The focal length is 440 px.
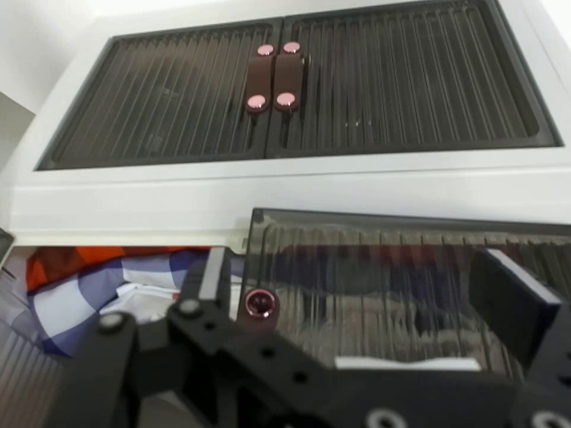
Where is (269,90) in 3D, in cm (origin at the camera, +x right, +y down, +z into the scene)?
(-1.4, -10.5, 36.9)

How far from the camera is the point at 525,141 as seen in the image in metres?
0.300

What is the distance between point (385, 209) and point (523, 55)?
182 millimetres

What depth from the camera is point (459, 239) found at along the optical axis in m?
0.275

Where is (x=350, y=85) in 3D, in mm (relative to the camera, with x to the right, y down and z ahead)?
(54, -108, 370)

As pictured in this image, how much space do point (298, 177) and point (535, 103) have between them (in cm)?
17.6

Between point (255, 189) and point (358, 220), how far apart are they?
77mm

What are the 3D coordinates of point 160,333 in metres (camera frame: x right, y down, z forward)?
(-0.033, 0.031, 0.112)

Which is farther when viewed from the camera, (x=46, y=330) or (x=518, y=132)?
(x=46, y=330)

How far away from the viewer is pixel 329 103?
14.17 inches

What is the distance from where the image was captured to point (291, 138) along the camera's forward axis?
338 mm

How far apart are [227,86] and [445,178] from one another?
8.33 inches

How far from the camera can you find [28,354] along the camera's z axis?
385 mm

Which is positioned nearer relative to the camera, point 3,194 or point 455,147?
point 455,147

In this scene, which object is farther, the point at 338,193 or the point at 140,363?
the point at 338,193

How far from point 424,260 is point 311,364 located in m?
0.220

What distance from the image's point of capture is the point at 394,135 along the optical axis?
0.324m

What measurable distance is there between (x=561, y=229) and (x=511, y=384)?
213mm

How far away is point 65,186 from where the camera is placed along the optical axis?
0.339 m

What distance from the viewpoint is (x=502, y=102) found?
32.7 centimetres

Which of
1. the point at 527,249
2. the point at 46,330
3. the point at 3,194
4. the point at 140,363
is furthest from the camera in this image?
the point at 46,330

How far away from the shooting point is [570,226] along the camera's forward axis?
0.259 m

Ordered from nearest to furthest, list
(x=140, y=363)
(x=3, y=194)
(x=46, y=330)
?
1. (x=140, y=363)
2. (x=3, y=194)
3. (x=46, y=330)
